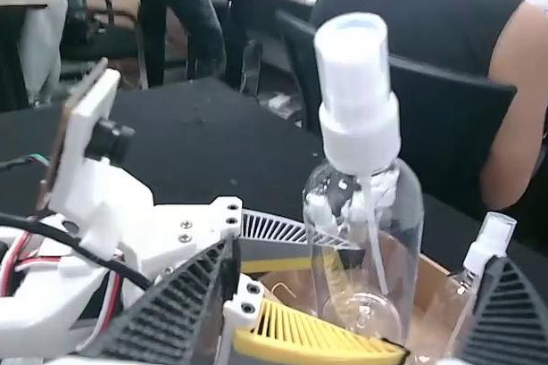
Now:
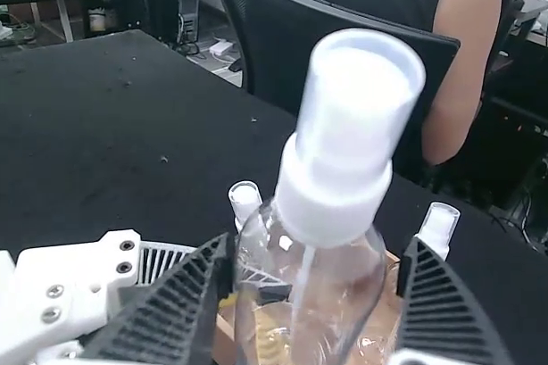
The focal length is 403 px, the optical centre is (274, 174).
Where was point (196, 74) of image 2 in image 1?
[262, 115]
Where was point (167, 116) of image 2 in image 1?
[236, 148]
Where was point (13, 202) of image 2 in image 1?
hidden
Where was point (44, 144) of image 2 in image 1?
[132, 166]
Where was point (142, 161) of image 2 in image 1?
[214, 184]
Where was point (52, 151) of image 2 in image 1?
[139, 173]
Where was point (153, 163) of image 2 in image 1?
[224, 187]
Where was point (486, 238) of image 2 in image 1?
[547, 275]
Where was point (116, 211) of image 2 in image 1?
hidden
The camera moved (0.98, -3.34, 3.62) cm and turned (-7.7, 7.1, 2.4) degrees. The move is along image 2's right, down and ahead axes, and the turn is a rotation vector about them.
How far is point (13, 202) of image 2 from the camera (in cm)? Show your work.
In image 1: hidden, so can't triangulate
Depth ≈ 37.5 cm
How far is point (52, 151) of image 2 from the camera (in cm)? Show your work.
In image 1: (139, 173)
Lens distortion: small
Without the rotation = (139, 173) rotated by (7.7, -7.1, -2.4) degrees = (78, 124)
Shift in y = 124 - 151 = -27 px
Pixels from centre = 124 - 174 = -50 px
Depth = (focal length × move down - pixels from centre × move ahead) / shift = (403 × (-3.34) - (-50) × 3.62) / (-27) = (-1346.02 - (-181)) / (-27) = -1165.02 / (-27) = 43.1 cm
